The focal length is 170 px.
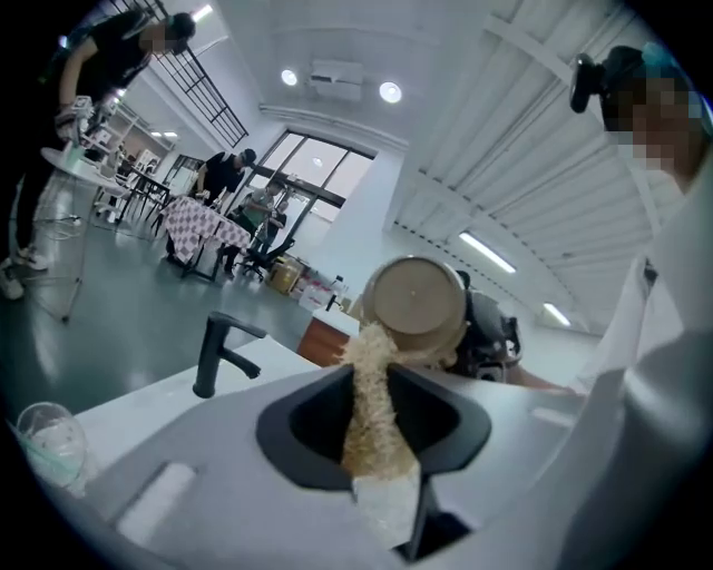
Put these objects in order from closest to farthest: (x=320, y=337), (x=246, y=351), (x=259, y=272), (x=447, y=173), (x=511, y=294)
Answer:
(x=246, y=351)
(x=320, y=337)
(x=447, y=173)
(x=259, y=272)
(x=511, y=294)

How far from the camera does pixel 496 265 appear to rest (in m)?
3.15

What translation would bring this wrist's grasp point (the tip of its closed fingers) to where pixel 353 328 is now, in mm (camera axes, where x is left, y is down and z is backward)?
(105, 373, -1360)

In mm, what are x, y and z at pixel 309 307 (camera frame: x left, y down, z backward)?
(1047, 498, -3061)

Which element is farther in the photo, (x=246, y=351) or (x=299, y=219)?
(x=299, y=219)

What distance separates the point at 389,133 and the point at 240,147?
464.8 centimetres

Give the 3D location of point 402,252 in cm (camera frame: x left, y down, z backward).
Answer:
(-92.5, -71.6, -398.7)

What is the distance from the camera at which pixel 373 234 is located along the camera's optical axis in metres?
3.96

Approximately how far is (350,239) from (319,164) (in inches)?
106.22

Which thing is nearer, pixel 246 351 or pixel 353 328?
pixel 246 351

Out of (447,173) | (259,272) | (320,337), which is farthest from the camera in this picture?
(259,272)

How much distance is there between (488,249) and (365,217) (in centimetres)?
277.0

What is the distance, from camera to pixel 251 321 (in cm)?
149.5

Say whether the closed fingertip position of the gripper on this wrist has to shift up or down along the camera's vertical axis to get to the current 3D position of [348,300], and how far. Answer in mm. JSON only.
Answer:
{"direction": "down", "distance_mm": 360}

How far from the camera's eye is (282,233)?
4.17 meters

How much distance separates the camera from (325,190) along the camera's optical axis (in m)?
4.22

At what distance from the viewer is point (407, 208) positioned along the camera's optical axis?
10.154ft

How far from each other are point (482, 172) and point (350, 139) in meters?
4.22

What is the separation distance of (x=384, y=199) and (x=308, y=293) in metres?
2.94

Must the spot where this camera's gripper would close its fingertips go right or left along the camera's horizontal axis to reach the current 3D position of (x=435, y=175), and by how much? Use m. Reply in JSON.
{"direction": "right", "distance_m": 0.941}

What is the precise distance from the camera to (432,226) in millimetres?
3232

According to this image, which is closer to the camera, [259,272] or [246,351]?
[246,351]

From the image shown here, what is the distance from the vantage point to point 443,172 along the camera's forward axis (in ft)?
5.96

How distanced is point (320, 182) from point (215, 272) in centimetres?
380.1

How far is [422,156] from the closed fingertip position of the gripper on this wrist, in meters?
2.09

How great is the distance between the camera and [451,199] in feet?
6.80

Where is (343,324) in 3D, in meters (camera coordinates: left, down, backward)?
(0.185, 0.381, -1.450)
